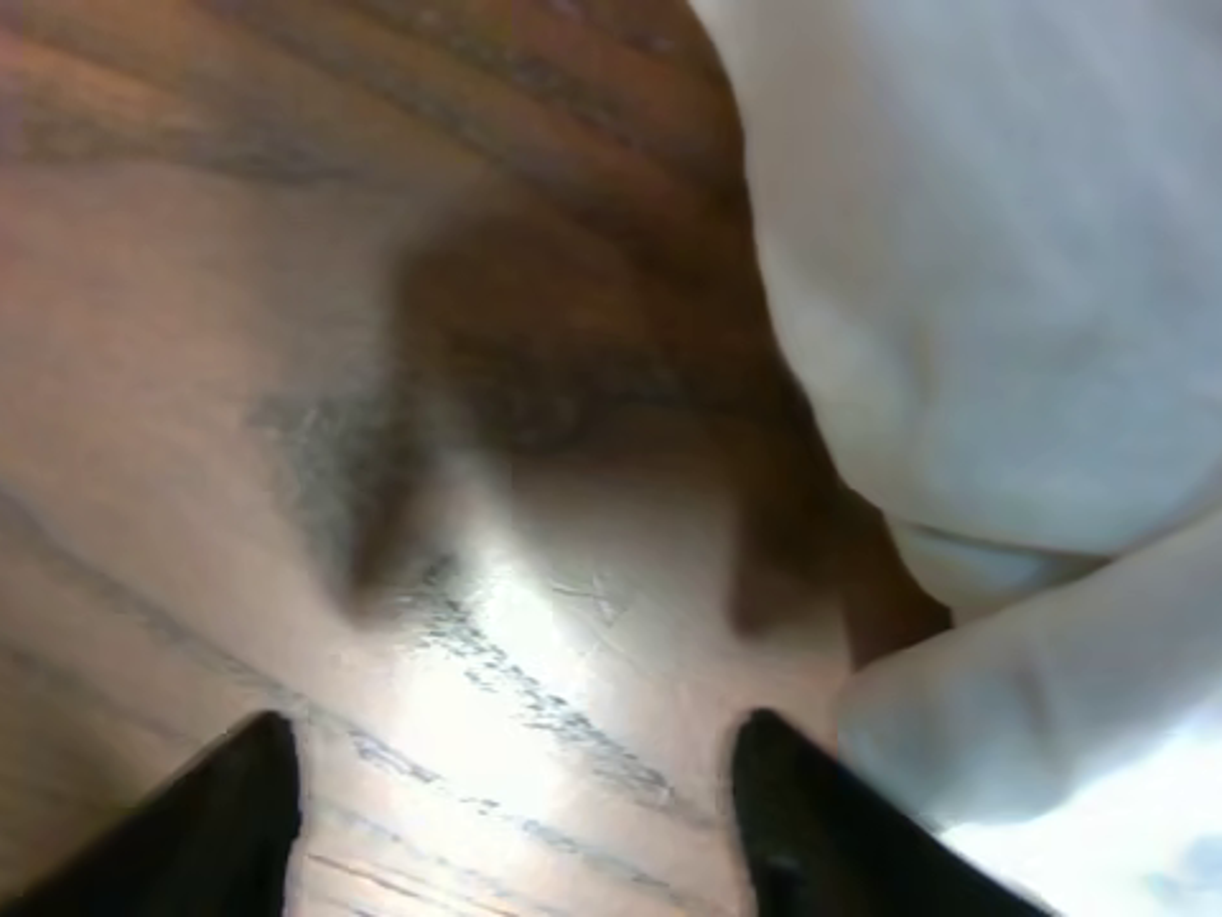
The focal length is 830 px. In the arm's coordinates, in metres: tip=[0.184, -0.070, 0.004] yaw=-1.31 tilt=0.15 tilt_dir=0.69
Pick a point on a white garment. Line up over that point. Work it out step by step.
White garment: pixel (1039, 161)
Going straight down, the gripper lands at: (519, 661)
Gap right in the image ≈ 0.055 m
Gap up in the image ≈ 0.065 m
Image right, in the arm's axes = (cos(yaw), sin(yaw)) = (cos(-1.31), sin(-1.31)) = (0.258, -0.966)
Image up, in the arm's axes = (-sin(yaw), cos(yaw)) = (0.966, 0.258)
Move = gap right * image right + gap up * image up = 0.055 * (0.258, -0.966) + 0.065 * (0.966, 0.258) = (0.077, -0.036) m
New position = tip + move = (0.184, -0.070) + (0.077, -0.036) = (0.261, -0.106) m
Length of the move = sqrt(0.077^2 + (-0.036)^2) = 0.085 m
Lined up before moving (within 0.02 m)? 0.085 >= 0.02, so no
